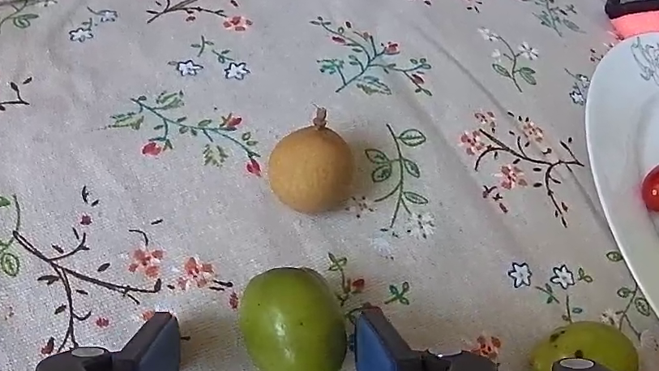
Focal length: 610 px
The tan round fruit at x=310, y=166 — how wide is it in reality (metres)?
Around 0.027 metres across.
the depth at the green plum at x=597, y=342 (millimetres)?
160 millimetres or so.
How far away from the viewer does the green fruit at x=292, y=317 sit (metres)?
The green fruit at x=292, y=317 sits about 0.151 metres away.
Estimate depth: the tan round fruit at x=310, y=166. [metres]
Looks like 0.182 metres.
